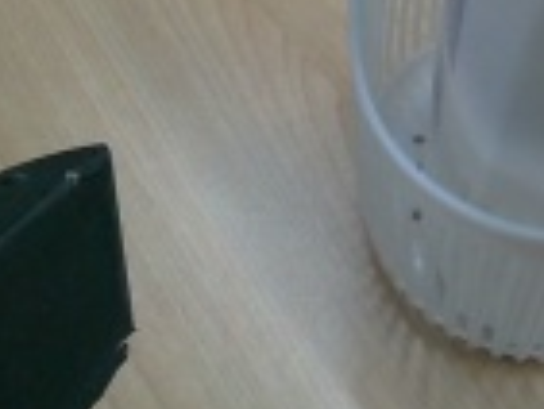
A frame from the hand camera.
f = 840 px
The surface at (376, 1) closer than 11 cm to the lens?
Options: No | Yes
No
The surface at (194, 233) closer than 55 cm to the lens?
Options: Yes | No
Yes
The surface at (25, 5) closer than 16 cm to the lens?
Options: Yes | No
No
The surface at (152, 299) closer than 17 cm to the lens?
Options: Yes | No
No
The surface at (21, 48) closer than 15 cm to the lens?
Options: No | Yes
No
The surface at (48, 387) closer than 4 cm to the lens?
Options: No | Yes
No
